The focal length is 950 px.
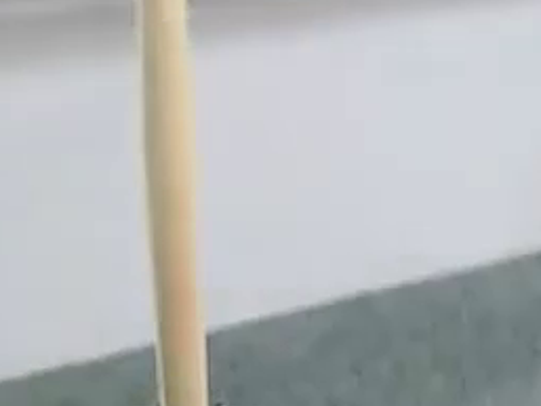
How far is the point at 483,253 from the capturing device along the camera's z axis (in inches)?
26.47

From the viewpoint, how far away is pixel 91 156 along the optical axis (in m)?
0.503

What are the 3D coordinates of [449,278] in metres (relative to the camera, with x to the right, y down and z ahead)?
(0.124, 0.053, 0.661)

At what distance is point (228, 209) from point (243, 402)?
115mm

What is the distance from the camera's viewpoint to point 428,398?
56.3 centimetres

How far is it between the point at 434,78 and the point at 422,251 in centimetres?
12.8

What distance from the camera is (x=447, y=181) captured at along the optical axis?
24.44 inches

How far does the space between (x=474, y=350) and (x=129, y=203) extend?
9.40 inches

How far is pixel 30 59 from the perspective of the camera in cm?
46.1

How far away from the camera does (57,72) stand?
0.470 meters

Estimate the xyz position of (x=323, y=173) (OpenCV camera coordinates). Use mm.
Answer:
(31, -17, 574)

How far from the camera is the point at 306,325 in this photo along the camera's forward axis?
0.612 meters

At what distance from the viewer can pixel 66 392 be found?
550 mm

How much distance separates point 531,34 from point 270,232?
0.635 ft

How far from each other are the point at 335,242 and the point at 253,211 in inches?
2.73

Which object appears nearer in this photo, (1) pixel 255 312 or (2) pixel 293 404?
(2) pixel 293 404

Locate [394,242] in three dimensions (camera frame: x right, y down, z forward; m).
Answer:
(0.082, 0.027, 0.630)

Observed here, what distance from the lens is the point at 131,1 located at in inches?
18.27

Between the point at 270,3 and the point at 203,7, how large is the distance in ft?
0.123

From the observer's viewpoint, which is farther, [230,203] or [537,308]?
[537,308]

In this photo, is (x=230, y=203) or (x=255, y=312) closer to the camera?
(x=230, y=203)
